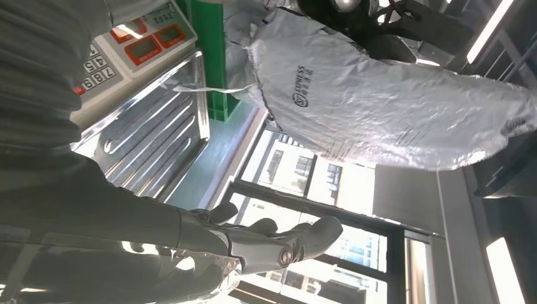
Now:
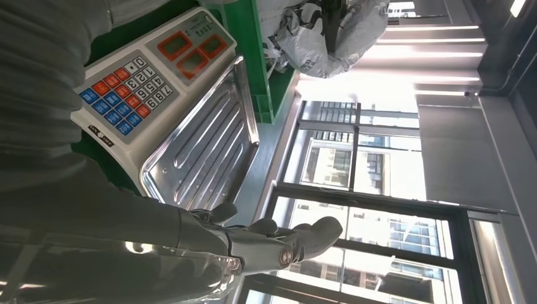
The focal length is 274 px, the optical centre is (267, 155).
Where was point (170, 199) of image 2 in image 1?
hidden
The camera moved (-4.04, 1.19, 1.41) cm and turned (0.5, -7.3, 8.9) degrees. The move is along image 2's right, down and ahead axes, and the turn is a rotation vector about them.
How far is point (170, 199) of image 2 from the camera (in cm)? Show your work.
Match in image 1: hidden, so can't triangulate
Depth by eye ≈ 37.0 cm
